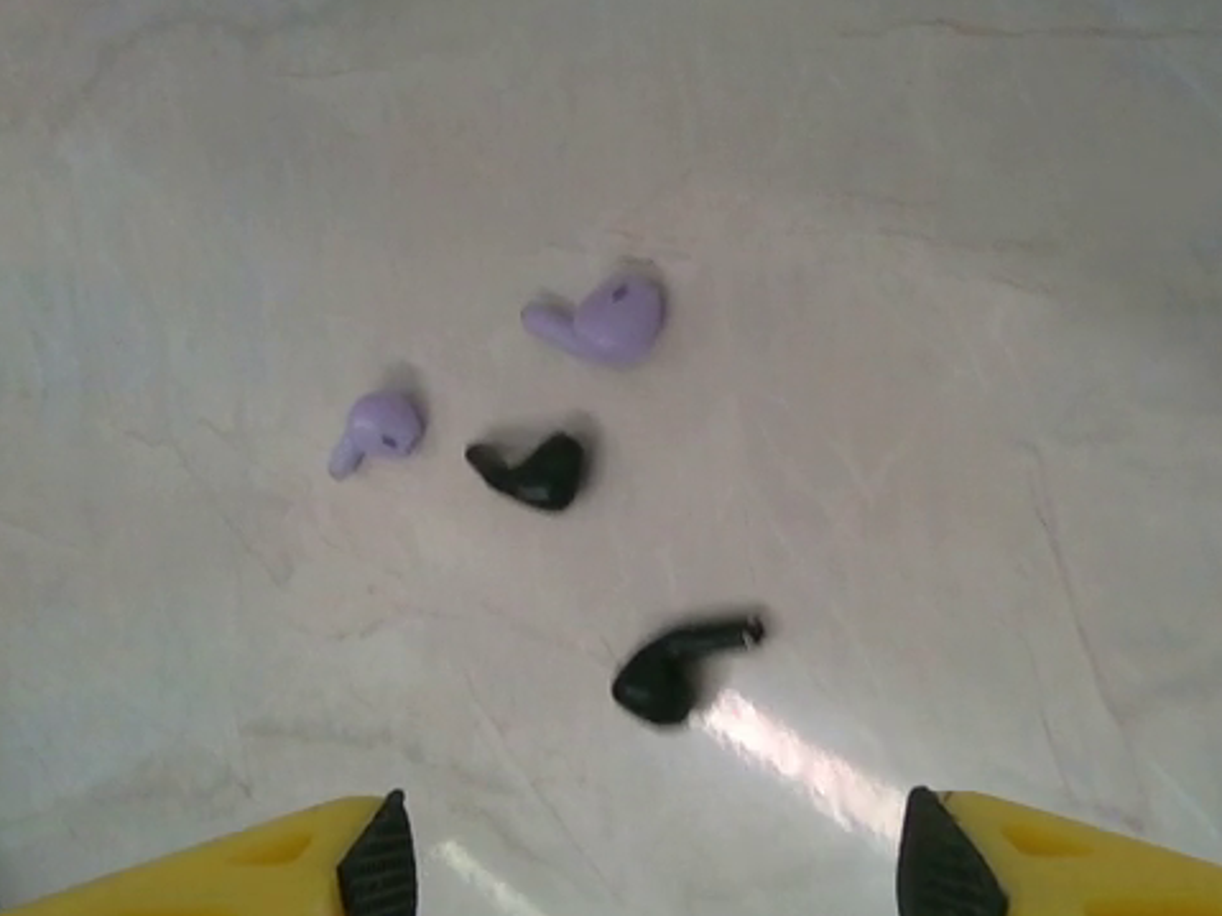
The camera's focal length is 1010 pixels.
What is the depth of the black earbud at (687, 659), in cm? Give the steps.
Actual size ≈ 2.6 cm
Opposite edges: (635, 712), (729, 618)
Apparent size = sqrt((729 - 635)^2 + (712 - 618)^2) = 133 px
Distance = focal length * actual size / apparent size = 1010 * 2.6 / 133 = 19.7 cm
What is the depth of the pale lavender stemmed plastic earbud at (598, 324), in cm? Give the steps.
Actual size ≈ 1.4 cm
Opposite edges: (589, 294), (613, 367)
Apparent size = sqrt((613 - 589)^2 + (367 - 294)^2) = 77 px
Distance = focal length * actual size / apparent size = 1010 * 1.4 / 77 = 18.4 cm
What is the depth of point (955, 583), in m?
0.161
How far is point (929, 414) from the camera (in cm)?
16.1
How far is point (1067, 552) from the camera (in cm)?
15.1
